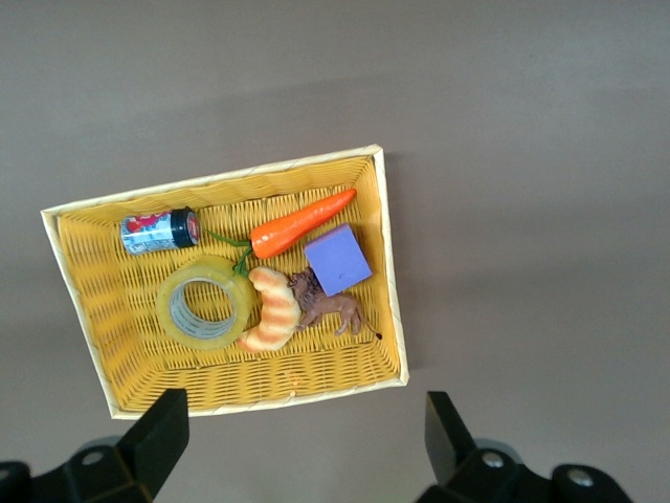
<question>Report the depth value at the yellow basket at <389, 262>.</question>
<answer>About 464 mm</answer>
<question>how far the yellow basket at <389, 262> from the point at <600, 325></question>
<answer>About 322 mm</answer>
<question>Distance of the point at <84, 237> from the lens?</question>
<answer>About 491 mm</answer>
<question>How far away does the point at <348, 74> sit from the point where this was shot?</question>
<answer>About 482 mm</answer>
<question>From the camera, how far is the point at <289, 197>?</question>
<answer>About 512 mm</answer>
